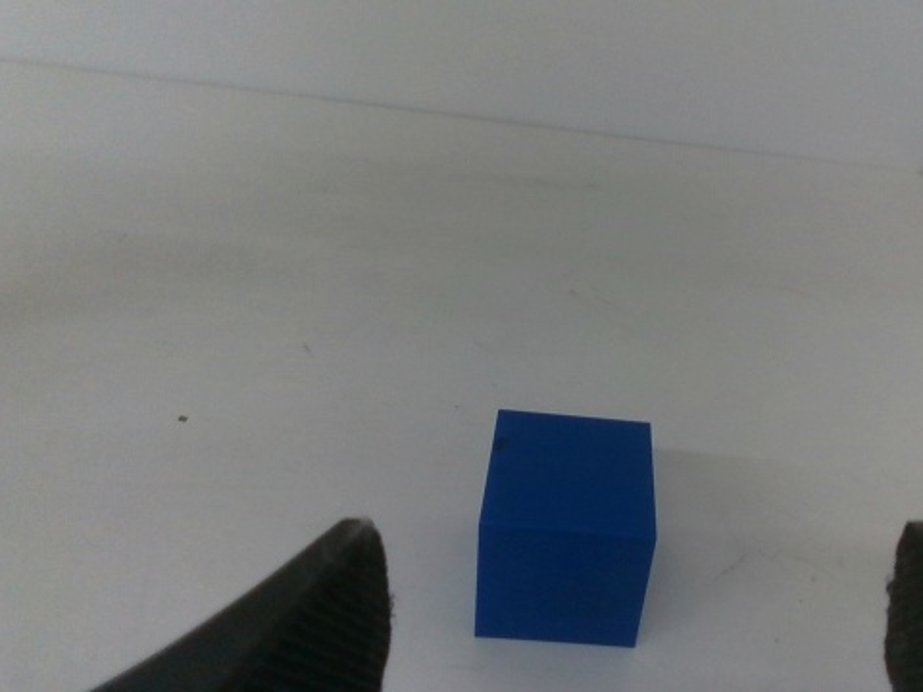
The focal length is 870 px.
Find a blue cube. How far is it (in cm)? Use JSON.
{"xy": [566, 525], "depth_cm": 23.9}
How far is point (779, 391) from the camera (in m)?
0.390
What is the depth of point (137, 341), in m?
0.371
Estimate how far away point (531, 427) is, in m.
0.270
